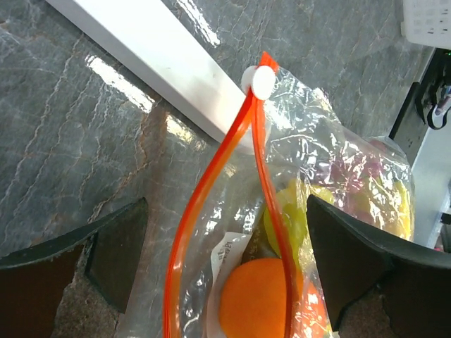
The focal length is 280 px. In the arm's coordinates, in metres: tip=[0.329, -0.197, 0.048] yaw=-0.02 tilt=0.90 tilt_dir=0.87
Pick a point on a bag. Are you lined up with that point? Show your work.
Bag: pixel (244, 216)
Spot straight below the gripper: (188, 188)
Error right in the image ≈ 0.047 m
Error up in the image ≈ -0.032 m
Image right, in the arm's axes = (cos(yaw), sin(yaw)) = (cos(-0.02), sin(-0.02)) = (1.000, -0.020)
Image up, in the arm's axes = (-sin(yaw), cos(yaw)) = (0.020, 1.000)
Move = error right × image right + error up × image up = 0.047 × (1.000, -0.020) + (-0.032) × (0.020, 1.000) = (0.046, -0.033) m
Target = tip + move = (0.329, -0.197) + (0.046, -0.033) = (0.375, -0.230) m
Length of the move = √(0.046² + (-0.033)²) = 0.057 m
Lined up (within 0.02 m)? 0.057 ≥ 0.02, so no
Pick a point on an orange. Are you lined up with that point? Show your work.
Orange: pixel (252, 303)
Spot straight below the gripper: (188, 188)
Error right in the image ≈ 0.023 m
Error up in the image ≈ -0.076 m
Image right, in the arm's axes = (cos(yaw), sin(yaw)) = (cos(-0.02), sin(-0.02)) = (1.000, -0.020)
Image up, in the arm's axes = (-sin(yaw), cos(yaw)) = (0.020, 1.000)
Move = error right × image right + error up × image up = 0.023 × (1.000, -0.020) + (-0.076) × (0.020, 1.000) = (0.021, -0.076) m
Target = tip + move = (0.329, -0.197) + (0.021, -0.076) = (0.350, -0.273) m
Length of the move = √(0.021² + (-0.076)²) = 0.079 m
Lined up (within 0.02 m)? 0.079 ≥ 0.02, so no
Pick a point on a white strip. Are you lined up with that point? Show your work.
White strip: pixel (139, 32)
Spot straight below the gripper: (188, 188)
Error right in the image ≈ -0.036 m
Error up in the image ≈ 0.084 m
Image right, in the arm's axes = (cos(yaw), sin(yaw)) = (cos(-0.02), sin(-0.02)) = (1.000, -0.020)
Image up, in the arm's axes = (-sin(yaw), cos(yaw)) = (0.020, 1.000)
Move = error right × image right + error up × image up = -0.036 × (1.000, -0.020) + 0.084 × (0.020, 1.000) = (-0.034, 0.085) m
Target = tip + move = (0.329, -0.197) + (-0.034, 0.085) = (0.295, -0.112) m
Length of the move = √((-0.034)² + 0.085²) = 0.092 m
Lined up (within 0.02 m)? 0.092 ≥ 0.02, so no
